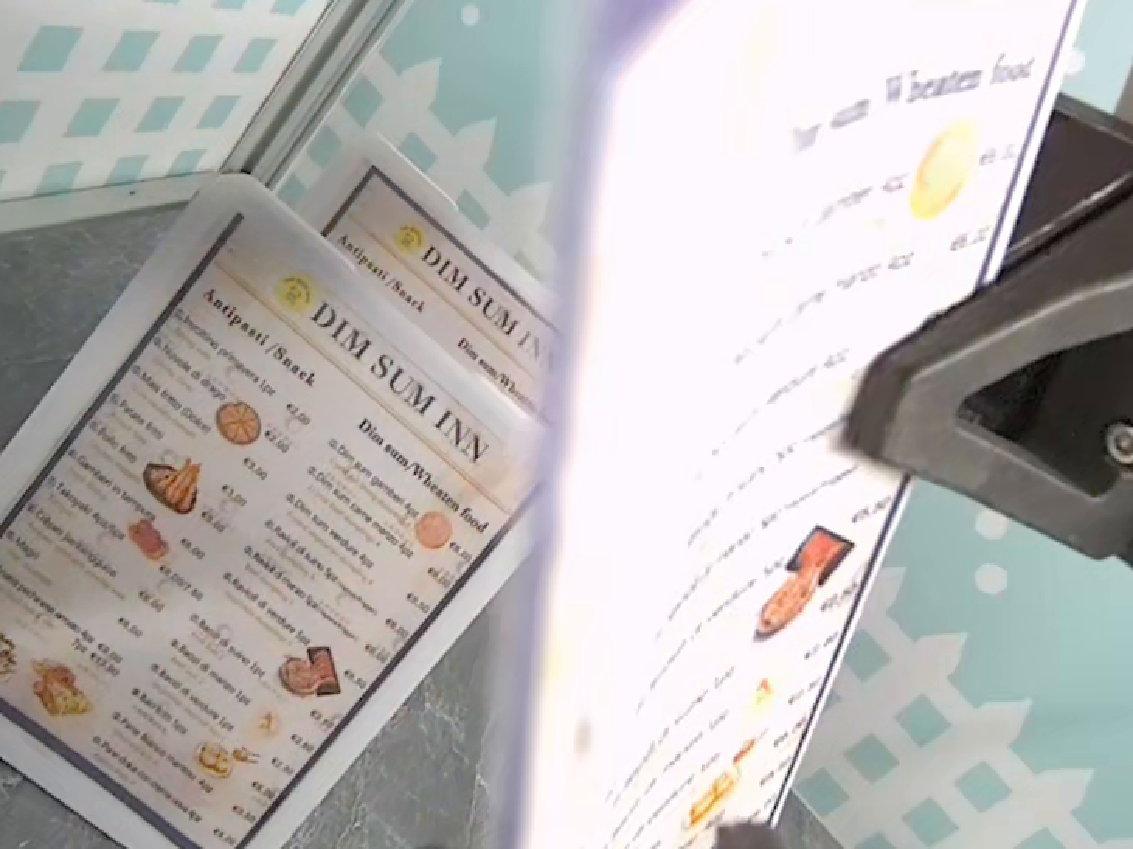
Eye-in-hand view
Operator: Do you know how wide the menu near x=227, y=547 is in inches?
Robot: About 6.6 inches, judging by the image.
